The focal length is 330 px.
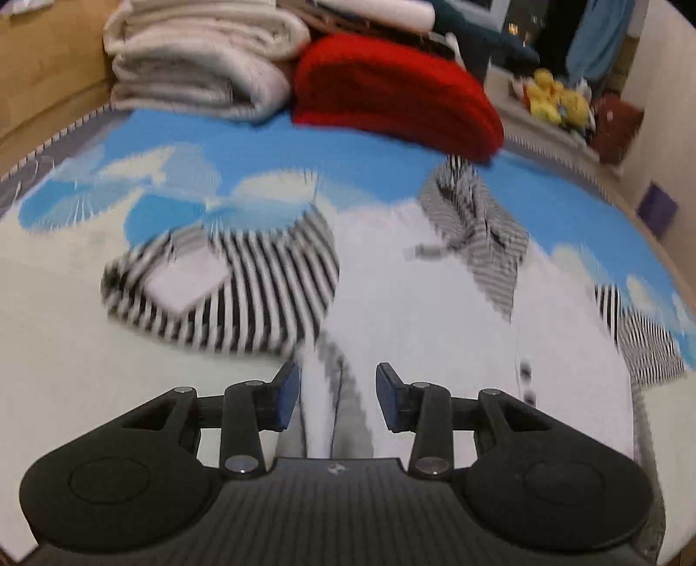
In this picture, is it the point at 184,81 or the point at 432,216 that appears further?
the point at 184,81

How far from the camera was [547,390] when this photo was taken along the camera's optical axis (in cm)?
33.9

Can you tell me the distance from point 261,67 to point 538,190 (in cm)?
83.7

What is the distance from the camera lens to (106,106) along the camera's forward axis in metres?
0.668

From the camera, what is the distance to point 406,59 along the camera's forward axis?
605 mm

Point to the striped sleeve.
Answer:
(644, 344)

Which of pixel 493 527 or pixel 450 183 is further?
pixel 450 183

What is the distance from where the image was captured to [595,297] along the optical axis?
1.606 ft

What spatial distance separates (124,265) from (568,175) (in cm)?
148.6

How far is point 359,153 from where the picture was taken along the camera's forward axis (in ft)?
2.221

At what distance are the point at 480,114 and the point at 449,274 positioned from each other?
51.7 cm

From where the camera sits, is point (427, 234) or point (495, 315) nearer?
point (495, 315)

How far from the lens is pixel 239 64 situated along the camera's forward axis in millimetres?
592

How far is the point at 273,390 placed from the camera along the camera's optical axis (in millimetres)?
100

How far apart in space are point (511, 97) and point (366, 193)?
1722mm

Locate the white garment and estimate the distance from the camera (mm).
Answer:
[413, 279], 420 mm

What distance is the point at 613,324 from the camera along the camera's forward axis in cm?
43.7

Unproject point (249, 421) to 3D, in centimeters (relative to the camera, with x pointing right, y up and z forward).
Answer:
(-2.4, -3.4, 7.8)

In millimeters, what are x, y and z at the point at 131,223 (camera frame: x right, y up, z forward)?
(-306, 102, 397)
